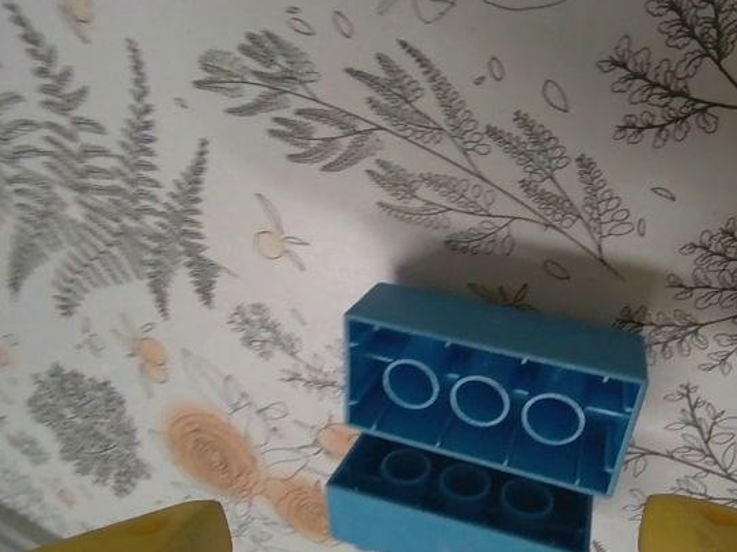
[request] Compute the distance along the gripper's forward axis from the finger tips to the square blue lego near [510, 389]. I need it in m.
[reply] about 0.027 meters
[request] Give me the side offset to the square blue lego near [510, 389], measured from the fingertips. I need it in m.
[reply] 0.017 meters to the right
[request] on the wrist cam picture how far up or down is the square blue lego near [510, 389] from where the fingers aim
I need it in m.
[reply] 0.010 meters up
